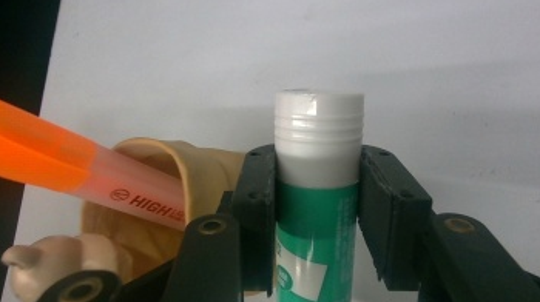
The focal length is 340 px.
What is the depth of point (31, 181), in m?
0.120
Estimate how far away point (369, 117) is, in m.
0.159
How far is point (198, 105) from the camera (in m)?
0.234
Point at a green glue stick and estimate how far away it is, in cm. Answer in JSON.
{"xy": [318, 117], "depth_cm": 8.1}
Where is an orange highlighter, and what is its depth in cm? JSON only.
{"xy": [19, 148], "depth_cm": 11.0}
